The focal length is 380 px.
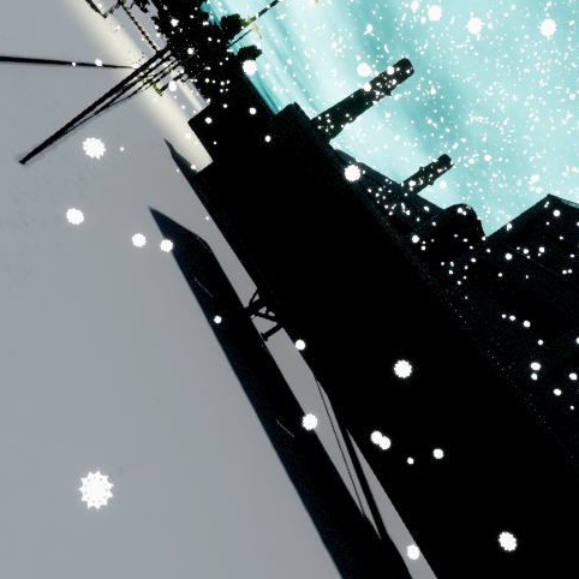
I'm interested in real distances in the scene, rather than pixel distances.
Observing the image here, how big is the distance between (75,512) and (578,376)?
17206mm

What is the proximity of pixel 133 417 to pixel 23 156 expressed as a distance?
403cm

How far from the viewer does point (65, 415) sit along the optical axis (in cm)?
379

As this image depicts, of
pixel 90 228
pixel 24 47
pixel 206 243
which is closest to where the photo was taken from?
pixel 90 228

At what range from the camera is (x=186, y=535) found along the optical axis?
4.18m

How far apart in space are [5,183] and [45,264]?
115 centimetres

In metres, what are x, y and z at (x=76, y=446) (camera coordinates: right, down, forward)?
(-1.92, 1.40, 3.69)

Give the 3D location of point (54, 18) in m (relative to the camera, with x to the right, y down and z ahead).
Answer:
(-6.75, -7.85, 11.20)

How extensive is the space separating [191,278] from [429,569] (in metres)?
9.42

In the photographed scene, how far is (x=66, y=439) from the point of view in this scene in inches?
144

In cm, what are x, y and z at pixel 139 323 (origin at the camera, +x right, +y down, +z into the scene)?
(-218, 48, 583)

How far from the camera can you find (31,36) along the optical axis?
8.55 metres

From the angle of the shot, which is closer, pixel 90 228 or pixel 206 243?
pixel 90 228

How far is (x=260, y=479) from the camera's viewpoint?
6.06m

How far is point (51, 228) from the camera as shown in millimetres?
5240

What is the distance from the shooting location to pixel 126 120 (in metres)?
11.8

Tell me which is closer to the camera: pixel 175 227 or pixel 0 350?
pixel 0 350

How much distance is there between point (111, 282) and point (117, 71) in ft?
43.5

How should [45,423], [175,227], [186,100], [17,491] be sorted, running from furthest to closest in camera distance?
[186,100] > [175,227] > [45,423] > [17,491]

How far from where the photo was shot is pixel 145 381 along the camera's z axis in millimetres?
5109

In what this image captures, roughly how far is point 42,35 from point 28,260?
7.95m

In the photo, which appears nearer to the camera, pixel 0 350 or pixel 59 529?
pixel 59 529

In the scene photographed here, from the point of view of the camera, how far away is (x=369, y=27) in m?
10.1
